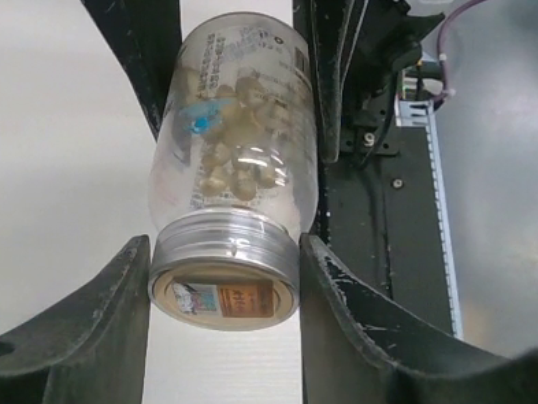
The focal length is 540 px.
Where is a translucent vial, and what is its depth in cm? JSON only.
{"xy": [233, 180], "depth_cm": 14.2}
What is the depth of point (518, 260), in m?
0.546
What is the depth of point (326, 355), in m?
0.109
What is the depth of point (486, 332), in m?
0.515
